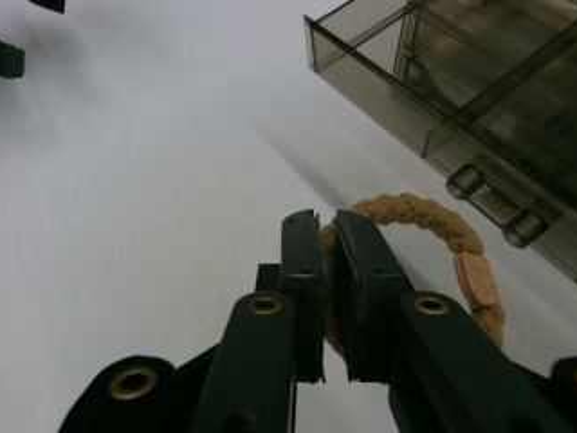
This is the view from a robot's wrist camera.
**Question:** In this image, which is closer: the spot at pixel (430,105) or the spot at pixel (226,128)?
**Answer:** the spot at pixel (430,105)

**Question:** Nearer to camera: the spot at pixel (451,69), or the spot at pixel (476,179)?
**Answer:** the spot at pixel (476,179)

**Question:** How far away from the viewer does the spot at pixel (181,224) sit?
**Answer:** around 24.0 cm

**Question:** The spot at pixel (188,237): less than 32 cm from camera? Return a boolean.
**Answer:** true

**Question:** Depth of the spot at pixel (453,177) from the viewer?
**Answer:** around 14.1 cm

**Question:** Taking depth into account, what's the distance between the spot at pixel (453,177) and the spot at pixel (451,69)?
**Answer:** around 11.1 cm

